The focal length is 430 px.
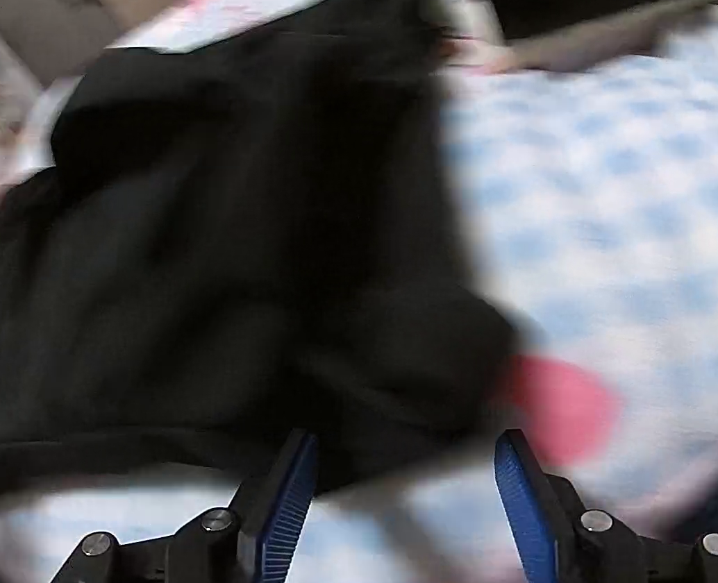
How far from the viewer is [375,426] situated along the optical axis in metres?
0.138

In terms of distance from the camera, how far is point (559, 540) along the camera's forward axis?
2.58 inches

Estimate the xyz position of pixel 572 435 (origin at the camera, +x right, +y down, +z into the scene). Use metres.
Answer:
(0.070, 0.046, 0.122)

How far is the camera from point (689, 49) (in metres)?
0.183

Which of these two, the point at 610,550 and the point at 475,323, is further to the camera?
the point at 475,323

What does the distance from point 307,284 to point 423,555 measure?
10.5 cm

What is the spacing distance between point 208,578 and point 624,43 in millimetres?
322

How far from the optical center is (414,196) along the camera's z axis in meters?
0.185

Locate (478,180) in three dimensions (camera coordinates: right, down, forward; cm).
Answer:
(5.4, -5.2, 18.8)

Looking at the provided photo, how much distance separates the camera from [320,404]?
5.62 inches

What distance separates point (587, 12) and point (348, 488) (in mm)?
288

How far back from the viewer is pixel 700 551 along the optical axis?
0.169ft

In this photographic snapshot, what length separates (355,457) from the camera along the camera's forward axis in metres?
0.139

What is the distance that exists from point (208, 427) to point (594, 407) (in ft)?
0.438

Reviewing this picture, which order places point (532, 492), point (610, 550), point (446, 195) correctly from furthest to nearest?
point (446, 195)
point (532, 492)
point (610, 550)

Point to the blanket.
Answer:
(685, 211)

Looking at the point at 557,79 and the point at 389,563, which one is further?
the point at 557,79

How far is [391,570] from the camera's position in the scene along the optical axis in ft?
0.405
